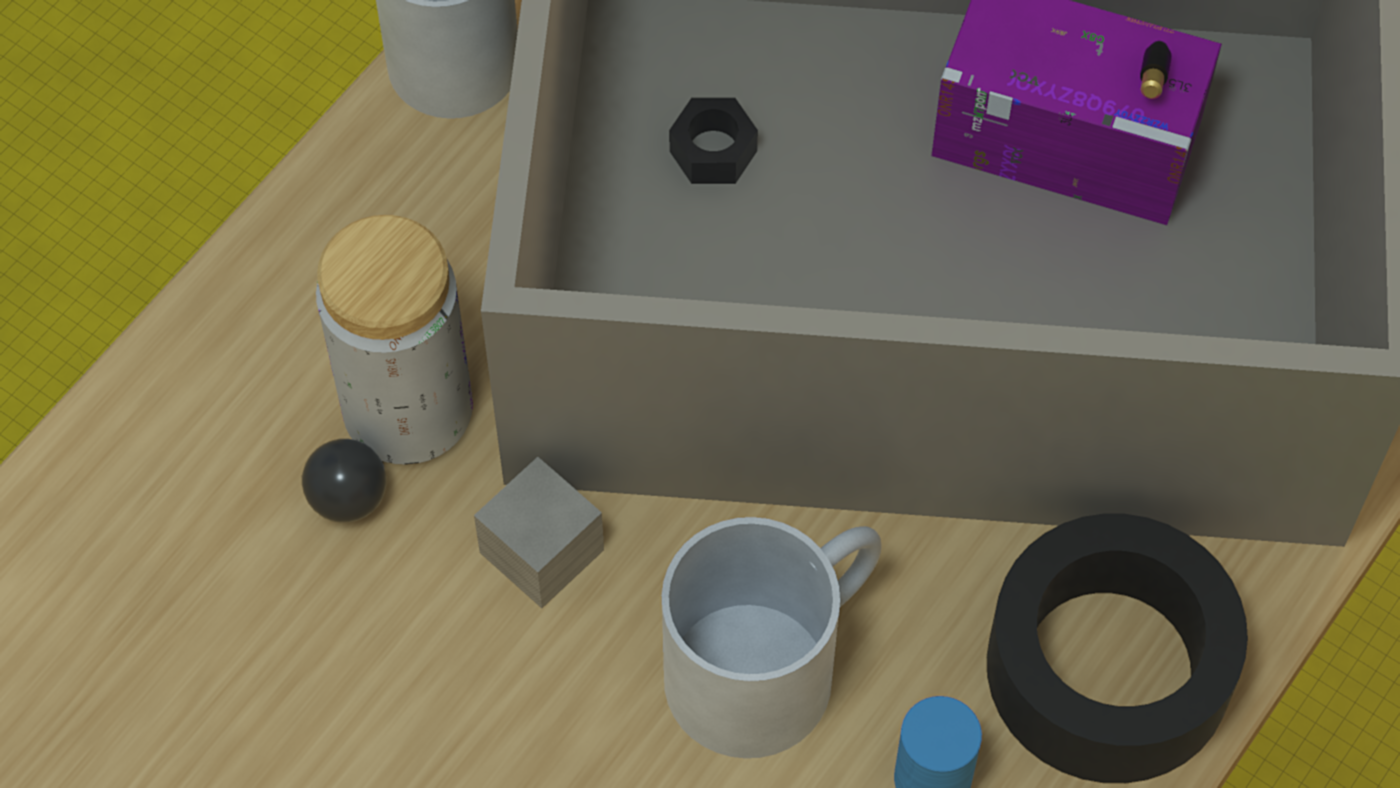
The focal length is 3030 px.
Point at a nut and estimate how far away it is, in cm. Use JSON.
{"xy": [713, 120], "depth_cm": 153.1}
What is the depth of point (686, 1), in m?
1.576
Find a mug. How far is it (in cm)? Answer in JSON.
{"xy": [756, 626], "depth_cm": 141.2}
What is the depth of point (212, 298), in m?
1.497
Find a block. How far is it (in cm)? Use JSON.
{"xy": [539, 532], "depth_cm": 139.3}
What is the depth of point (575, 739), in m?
1.390
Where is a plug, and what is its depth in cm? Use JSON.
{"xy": [1155, 69], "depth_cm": 144.8}
